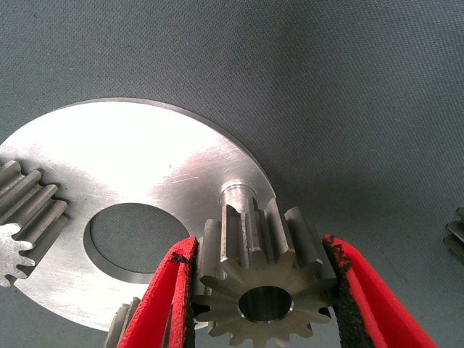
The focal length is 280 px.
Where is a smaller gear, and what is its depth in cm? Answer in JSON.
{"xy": [32, 220], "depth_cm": 10.3}
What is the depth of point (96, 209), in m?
0.12
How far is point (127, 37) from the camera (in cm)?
10.0
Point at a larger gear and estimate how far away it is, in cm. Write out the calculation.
Pixel: (266, 275)
Edges: (199, 266), (336, 280)
Span in pixels = √((336 − 199)² + (280 − 266)²) = 138 px
Physical span ≈ 3.6 cm
Depth = focal length × physical span ÷ span in pixels = 280 × 3.6 ÷ 138 = 7.3 cm
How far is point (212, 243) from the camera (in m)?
0.08
